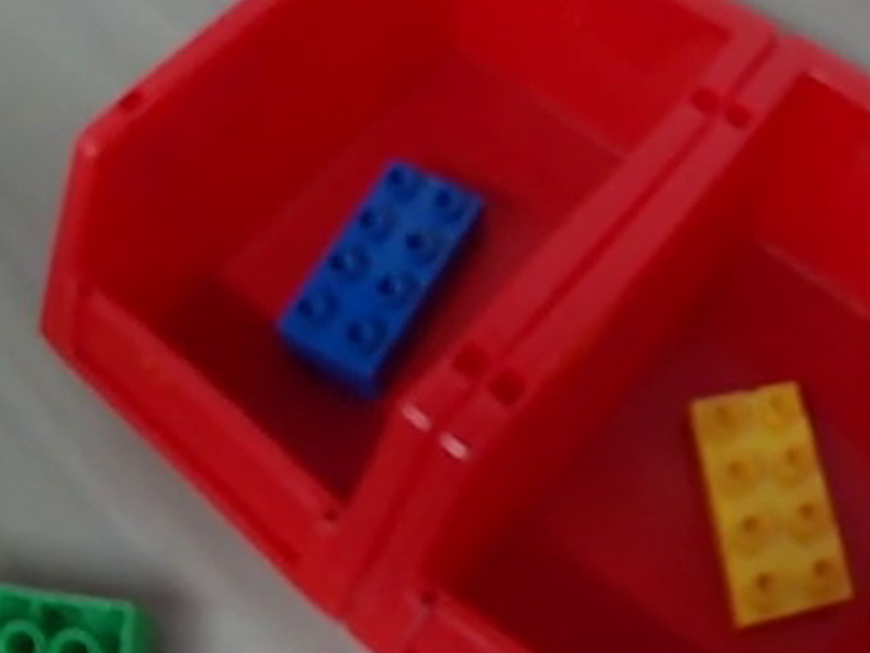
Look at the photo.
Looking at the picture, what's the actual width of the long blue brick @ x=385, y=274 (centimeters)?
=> I'd say 3.3 centimeters.
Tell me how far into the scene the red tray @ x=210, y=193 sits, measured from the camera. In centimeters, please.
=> The camera is 29.4 centimeters from the red tray @ x=210, y=193.
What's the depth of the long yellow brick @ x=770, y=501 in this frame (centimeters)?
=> Looks like 25.6 centimeters.
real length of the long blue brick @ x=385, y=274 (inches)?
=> around 2.7 inches
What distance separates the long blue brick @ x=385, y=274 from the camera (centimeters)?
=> It's 28.7 centimeters away.
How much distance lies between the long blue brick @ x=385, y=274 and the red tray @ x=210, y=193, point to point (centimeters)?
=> Straight line: 5.7 centimeters.
